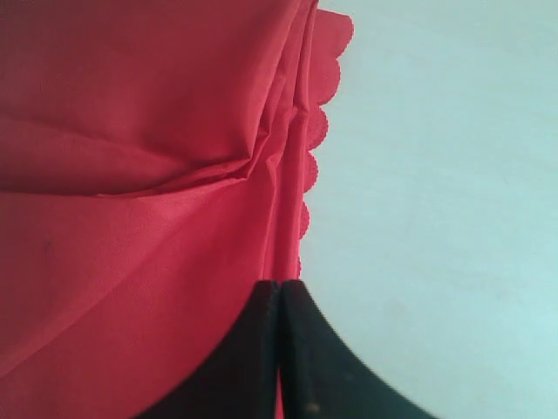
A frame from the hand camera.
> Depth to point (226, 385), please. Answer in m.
About 0.069m
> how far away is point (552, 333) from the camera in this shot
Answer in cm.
About 31.0cm
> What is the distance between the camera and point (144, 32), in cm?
About 31.5cm
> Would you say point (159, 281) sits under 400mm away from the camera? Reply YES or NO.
YES
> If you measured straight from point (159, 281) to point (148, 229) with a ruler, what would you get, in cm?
About 3.5cm
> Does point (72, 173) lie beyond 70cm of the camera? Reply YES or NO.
NO
